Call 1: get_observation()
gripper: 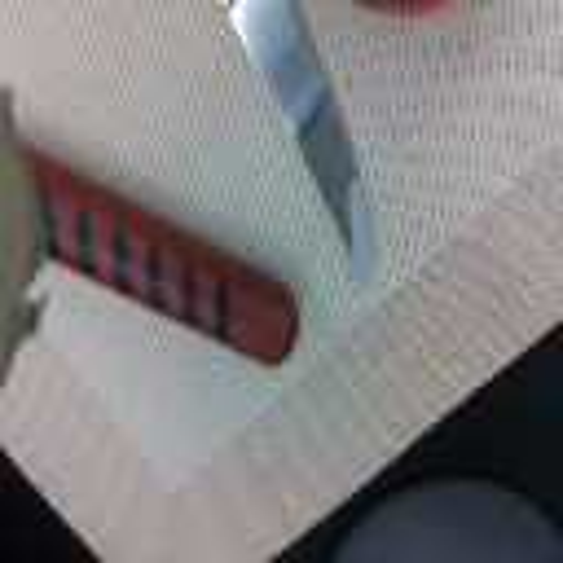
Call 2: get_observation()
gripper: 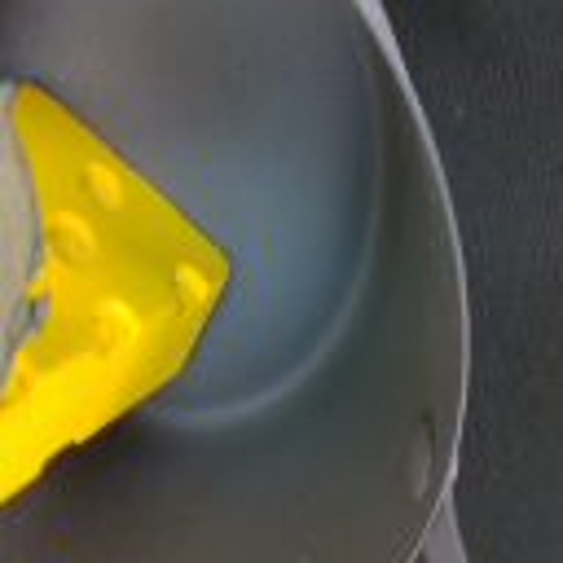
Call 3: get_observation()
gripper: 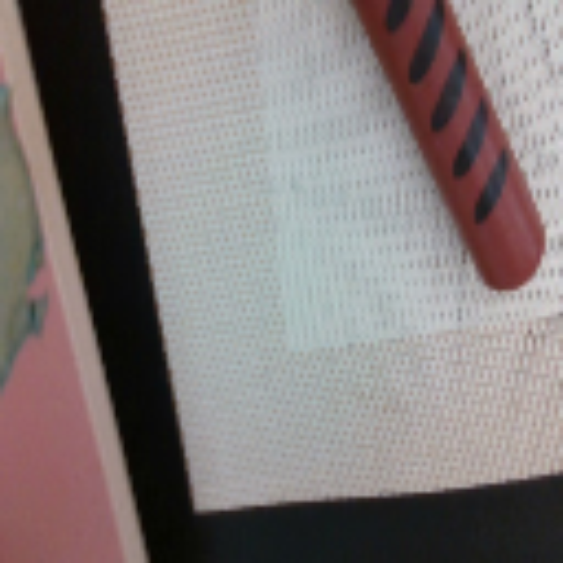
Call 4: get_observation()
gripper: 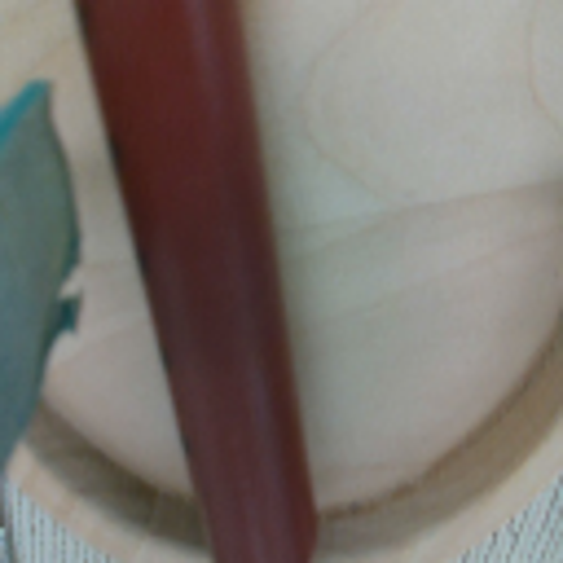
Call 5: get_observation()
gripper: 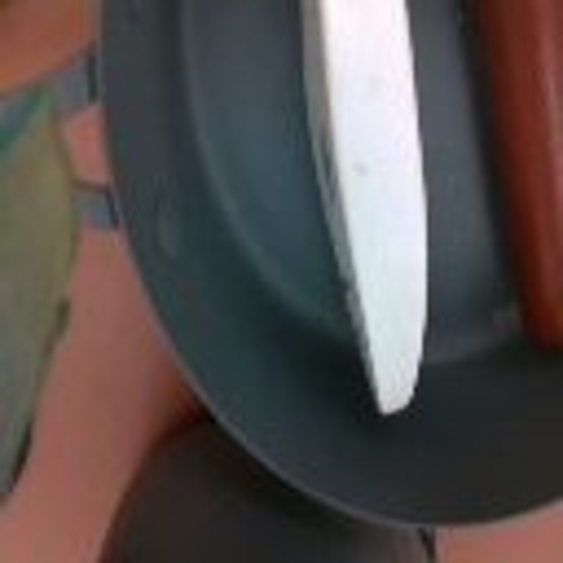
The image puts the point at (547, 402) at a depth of 0.129 m.
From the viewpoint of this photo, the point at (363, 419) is 0.134 m away.
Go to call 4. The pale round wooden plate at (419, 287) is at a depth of 0.086 m.
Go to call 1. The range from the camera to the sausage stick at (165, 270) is 0.152 m.
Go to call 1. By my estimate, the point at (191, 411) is 0.189 m from the camera.
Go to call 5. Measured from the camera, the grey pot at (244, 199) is 0.142 m away.
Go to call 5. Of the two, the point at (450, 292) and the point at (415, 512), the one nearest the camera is the point at (415, 512).
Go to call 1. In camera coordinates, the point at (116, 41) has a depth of 0.148 m.
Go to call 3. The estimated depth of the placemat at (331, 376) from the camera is 0.188 m.
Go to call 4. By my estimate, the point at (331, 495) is 0.100 m from the camera.
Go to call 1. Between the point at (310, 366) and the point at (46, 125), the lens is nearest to the point at (46, 125).
